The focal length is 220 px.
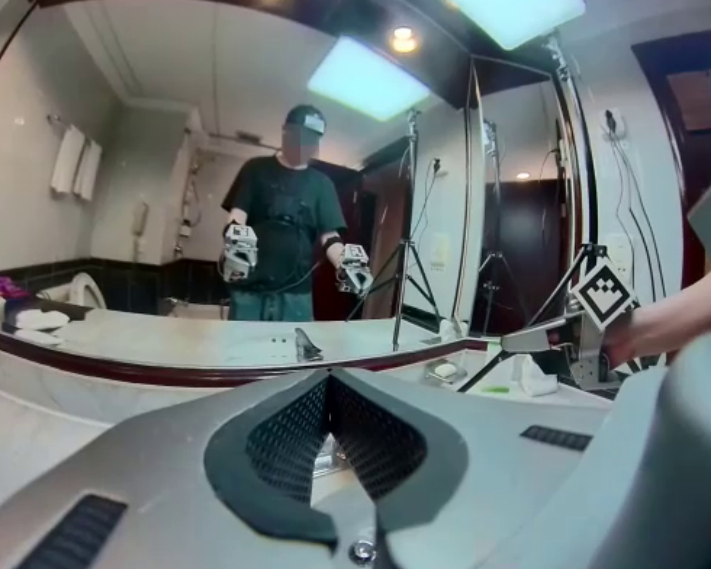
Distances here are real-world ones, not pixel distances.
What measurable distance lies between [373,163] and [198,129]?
1.637m

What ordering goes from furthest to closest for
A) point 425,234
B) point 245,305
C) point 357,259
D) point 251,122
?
point 251,122
point 425,234
point 245,305
point 357,259

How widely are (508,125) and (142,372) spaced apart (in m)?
1.435

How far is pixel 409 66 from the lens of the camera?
0.604m

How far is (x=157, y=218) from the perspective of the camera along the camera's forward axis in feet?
3.788

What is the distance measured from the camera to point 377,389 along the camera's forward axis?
0.090m

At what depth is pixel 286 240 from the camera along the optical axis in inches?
34.17

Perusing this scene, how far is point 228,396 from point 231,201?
899 millimetres

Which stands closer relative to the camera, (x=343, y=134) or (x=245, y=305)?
(x=245, y=305)

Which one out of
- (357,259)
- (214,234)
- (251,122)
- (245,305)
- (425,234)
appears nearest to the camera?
(357,259)

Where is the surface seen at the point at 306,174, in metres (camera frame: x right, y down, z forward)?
(-0.206, -0.475, 0.858)

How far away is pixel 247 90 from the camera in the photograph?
3.614ft

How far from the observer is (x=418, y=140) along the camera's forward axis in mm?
1124

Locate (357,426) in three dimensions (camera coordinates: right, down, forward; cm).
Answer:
(0.2, 6.2, 8.9)

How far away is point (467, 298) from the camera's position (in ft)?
3.138

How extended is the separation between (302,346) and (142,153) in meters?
1.812

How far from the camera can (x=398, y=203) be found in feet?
5.926

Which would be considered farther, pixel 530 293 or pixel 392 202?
pixel 392 202

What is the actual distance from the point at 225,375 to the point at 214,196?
211.2 centimetres

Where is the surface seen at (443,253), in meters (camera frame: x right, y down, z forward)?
(0.435, -0.147, 1.049)

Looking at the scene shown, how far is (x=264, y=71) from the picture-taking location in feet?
3.174

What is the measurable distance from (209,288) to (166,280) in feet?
1.876

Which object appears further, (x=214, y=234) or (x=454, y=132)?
(x=214, y=234)
